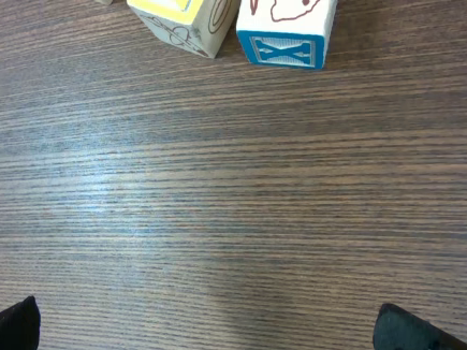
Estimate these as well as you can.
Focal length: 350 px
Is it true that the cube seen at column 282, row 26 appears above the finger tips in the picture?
Yes.
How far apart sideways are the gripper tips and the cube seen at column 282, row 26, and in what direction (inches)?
Right by 1.0 inches.
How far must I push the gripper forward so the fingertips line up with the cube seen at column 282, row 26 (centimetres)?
5.4 centimetres.
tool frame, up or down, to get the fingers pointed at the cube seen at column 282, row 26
Up.
